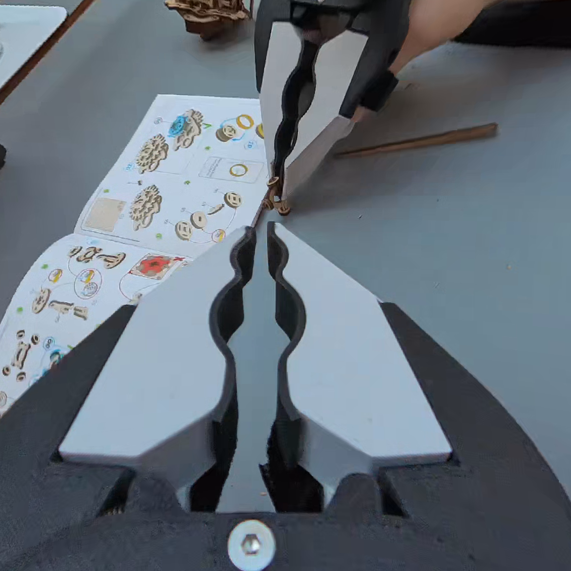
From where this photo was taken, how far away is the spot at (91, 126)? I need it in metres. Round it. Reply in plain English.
That's 0.36 meters.
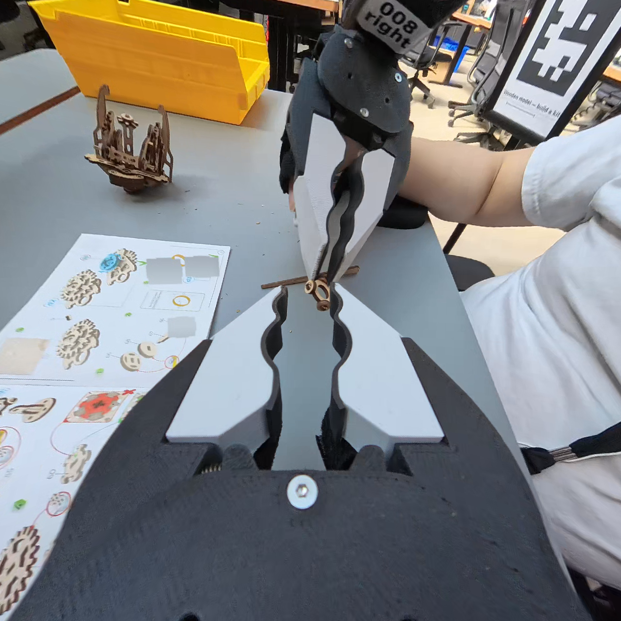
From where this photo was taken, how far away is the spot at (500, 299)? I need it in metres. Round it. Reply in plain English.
That's 0.30 meters.
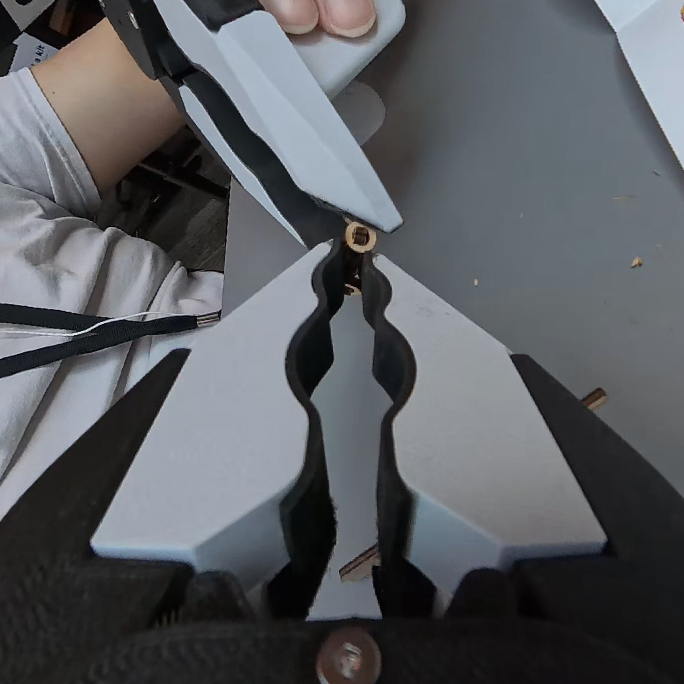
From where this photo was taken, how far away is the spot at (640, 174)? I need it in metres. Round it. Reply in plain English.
That's 0.14 meters.
